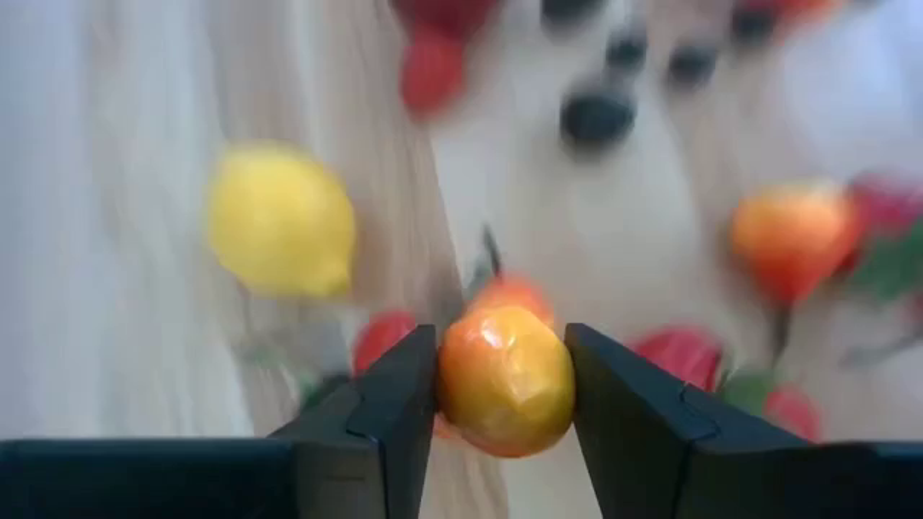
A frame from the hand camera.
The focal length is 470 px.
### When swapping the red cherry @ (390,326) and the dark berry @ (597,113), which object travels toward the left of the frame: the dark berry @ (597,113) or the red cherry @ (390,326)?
the dark berry

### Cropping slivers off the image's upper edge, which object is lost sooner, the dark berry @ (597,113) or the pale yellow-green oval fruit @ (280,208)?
the dark berry

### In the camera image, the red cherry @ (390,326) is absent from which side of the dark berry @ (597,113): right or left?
right

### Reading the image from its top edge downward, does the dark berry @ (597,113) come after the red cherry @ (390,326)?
no

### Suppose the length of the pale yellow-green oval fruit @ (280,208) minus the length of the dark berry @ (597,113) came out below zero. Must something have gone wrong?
yes

